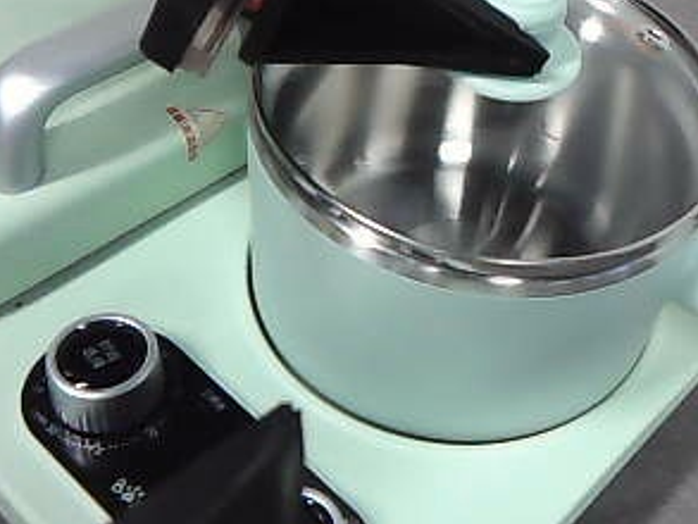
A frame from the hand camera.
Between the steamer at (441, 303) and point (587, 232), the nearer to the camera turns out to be the steamer at (441, 303).
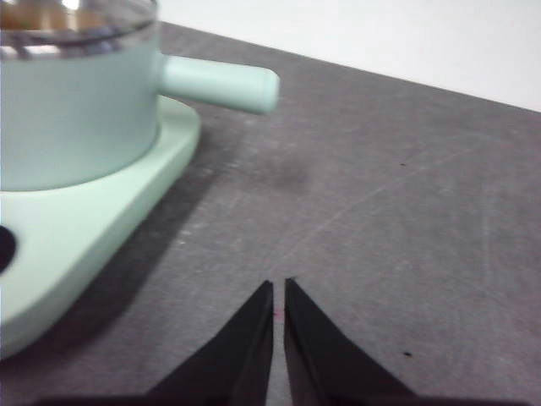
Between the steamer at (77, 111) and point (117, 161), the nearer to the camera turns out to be the steamer at (77, 111).
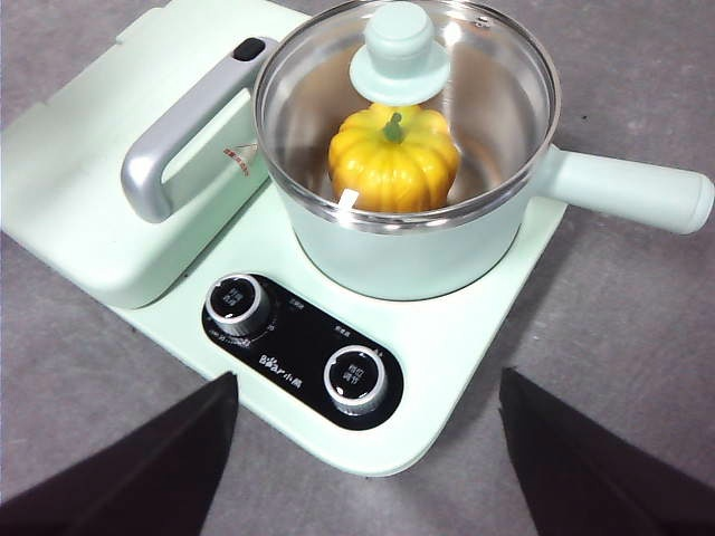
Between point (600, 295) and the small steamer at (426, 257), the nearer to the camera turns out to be the small steamer at (426, 257).
